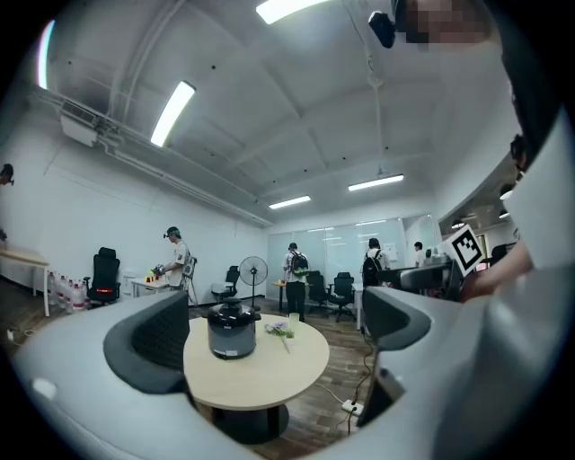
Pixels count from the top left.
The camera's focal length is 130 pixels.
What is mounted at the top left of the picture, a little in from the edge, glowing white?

It is a long ceiling light.

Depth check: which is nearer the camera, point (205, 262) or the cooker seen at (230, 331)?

the cooker seen at (230, 331)

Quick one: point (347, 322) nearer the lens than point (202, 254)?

yep

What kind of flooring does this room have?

The floor has a brownish wood-plank look.

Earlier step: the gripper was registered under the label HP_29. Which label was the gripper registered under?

The gripper was registered under the label HP_29.

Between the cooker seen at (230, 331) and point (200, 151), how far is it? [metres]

approximately 3.85m

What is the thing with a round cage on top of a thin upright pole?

A standing fan

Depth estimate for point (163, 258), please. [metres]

approximately 2.41m

